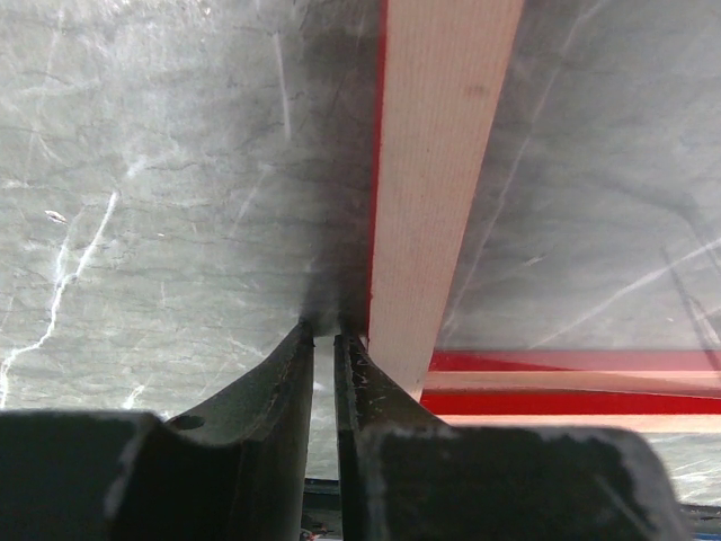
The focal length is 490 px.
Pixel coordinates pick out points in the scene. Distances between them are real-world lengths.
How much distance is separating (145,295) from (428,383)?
93mm

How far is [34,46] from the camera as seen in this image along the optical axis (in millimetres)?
79

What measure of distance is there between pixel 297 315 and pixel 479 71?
0.089 meters

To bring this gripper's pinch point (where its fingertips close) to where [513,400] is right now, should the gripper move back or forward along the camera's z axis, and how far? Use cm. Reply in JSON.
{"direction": "forward", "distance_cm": 2.1}

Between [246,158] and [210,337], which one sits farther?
[210,337]

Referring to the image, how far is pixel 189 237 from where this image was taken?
0.380 feet

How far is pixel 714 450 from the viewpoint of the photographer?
238 millimetres

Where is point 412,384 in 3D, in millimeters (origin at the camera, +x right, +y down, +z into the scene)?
(16, 36, 153)

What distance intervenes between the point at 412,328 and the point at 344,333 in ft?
0.075

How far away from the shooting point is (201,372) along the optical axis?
171 millimetres

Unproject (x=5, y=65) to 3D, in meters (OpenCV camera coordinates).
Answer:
(-0.062, -0.035, 0.082)

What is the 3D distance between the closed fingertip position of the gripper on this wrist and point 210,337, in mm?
37

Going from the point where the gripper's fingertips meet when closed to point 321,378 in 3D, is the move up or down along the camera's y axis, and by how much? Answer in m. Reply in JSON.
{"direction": "down", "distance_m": 0.020}

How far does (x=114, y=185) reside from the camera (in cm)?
10.3

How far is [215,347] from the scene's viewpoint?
0.157m

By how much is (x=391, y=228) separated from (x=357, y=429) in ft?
0.142

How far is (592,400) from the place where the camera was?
17.1 centimetres

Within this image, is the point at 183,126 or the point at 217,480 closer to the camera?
the point at 217,480

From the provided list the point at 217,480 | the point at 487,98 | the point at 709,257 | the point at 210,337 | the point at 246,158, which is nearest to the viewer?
the point at 217,480

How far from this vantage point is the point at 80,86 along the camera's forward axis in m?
0.085

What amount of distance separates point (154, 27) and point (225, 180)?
33mm

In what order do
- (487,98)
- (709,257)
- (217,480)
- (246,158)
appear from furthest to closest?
(709,257) > (246,158) > (487,98) > (217,480)

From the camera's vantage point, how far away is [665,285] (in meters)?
0.134

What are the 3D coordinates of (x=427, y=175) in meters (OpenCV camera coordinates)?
(0.012, -0.017, 0.089)

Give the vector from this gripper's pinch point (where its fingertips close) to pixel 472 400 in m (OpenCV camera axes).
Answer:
(0.050, 0.027, 0.020)

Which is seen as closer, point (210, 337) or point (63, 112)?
point (63, 112)

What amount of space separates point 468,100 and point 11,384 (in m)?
0.194
